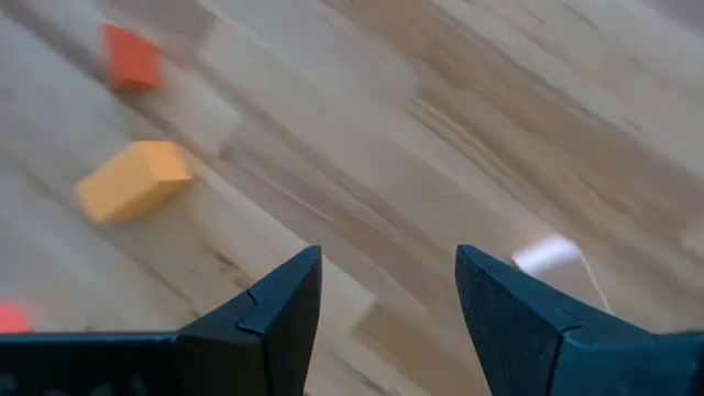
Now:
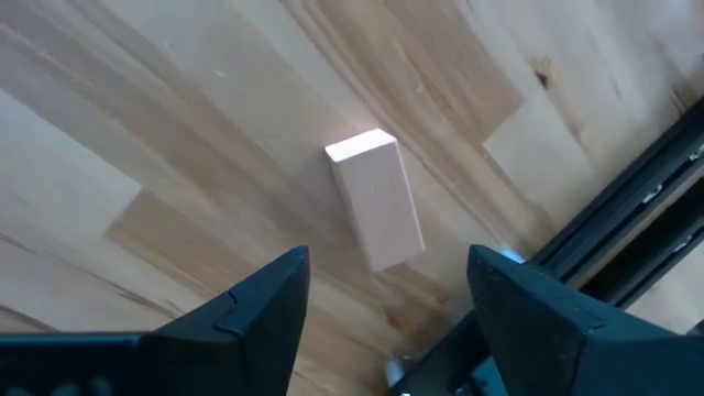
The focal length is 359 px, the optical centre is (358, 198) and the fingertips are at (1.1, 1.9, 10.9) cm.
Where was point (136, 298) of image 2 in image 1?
[373, 386]
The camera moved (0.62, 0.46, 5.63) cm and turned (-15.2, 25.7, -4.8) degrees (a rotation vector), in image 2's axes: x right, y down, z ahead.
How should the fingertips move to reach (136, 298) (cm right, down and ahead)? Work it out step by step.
Match in image 1: (373, 386)
Lens distortion: small
Corrected for the turn = (373, 386) rotated by (15.2, -25.7, 4.8) degrees = (197, 281)
Disparity in x = 197 - 136 = 61 px
Pixels from centre = 197 - 358 = -161 px
Depth = (focal length * move right - pixels from centre * move ahead) / disparity = (359 * 0.62 - (-161) * 5.63) / 61 = (222.58 - (-906.43)) / 61 = 1129.01 / 61 = 18.5 cm
Right of the camera ≈ -11.6 cm
Down from the camera ≈ 5.2 cm
From the fingertips = (right, down, depth) - fingertips = (-11.6, 5.2, 18.5) - (1.1, 1.9, 10.9) = (-12.7, 3.3, 7.6) cm
Would closing now pinch that exact spot? no
